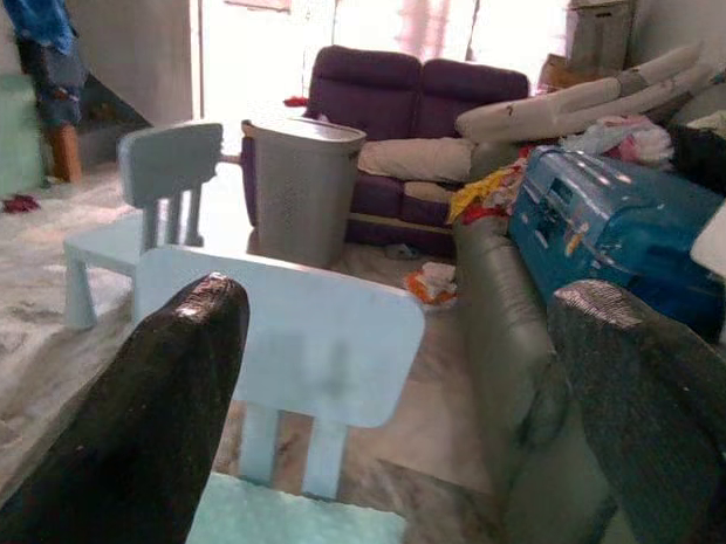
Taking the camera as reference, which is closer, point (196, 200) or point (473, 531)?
point (473, 531)

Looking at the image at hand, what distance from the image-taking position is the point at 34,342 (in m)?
1.180

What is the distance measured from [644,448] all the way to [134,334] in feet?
0.259

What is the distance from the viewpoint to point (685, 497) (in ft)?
0.209

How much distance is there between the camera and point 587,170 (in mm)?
893

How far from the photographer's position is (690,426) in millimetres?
61

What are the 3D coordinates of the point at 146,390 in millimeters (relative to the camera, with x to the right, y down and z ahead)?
(-28, 15, 62)

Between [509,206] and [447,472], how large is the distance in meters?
0.678

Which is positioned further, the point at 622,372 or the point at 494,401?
the point at 494,401

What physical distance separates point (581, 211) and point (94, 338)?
116.8 centimetres

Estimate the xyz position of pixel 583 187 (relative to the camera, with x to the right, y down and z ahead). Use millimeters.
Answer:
(377, -144, 810)

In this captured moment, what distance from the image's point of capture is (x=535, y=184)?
1.021 metres

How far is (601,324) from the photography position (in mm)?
82

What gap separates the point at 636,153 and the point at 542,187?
1.042 feet

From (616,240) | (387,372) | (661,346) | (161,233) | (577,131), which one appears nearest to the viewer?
(661,346)

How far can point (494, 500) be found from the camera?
0.957 m

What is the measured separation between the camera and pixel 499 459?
864 millimetres

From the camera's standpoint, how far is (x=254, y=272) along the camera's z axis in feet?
1.702

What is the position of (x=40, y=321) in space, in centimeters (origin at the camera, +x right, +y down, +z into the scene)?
(-85.3, 13.0, 125.4)

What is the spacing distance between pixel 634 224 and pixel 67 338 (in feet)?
4.189

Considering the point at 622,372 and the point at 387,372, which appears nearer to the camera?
the point at 622,372

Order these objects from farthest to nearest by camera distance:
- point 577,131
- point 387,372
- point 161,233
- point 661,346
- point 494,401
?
point 577,131 > point 161,233 > point 494,401 > point 387,372 > point 661,346

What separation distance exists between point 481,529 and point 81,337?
1.042 m
